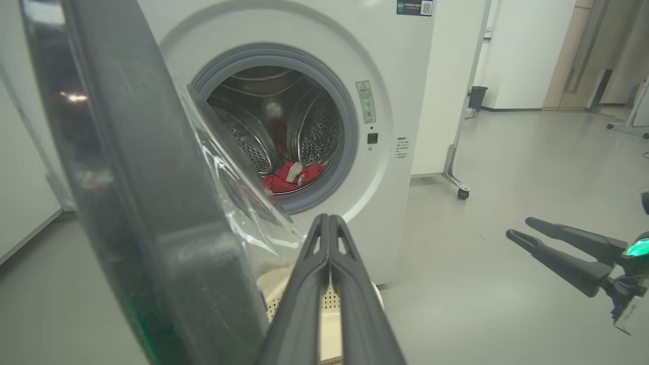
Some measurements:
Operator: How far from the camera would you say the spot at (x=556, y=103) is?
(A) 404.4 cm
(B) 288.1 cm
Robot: (B) 288.1 cm
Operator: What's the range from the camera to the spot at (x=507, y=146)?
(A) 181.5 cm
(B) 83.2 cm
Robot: (A) 181.5 cm
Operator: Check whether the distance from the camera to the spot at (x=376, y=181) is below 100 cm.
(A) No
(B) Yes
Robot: (B) Yes
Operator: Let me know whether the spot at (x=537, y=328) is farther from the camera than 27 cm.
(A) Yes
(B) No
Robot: (A) Yes
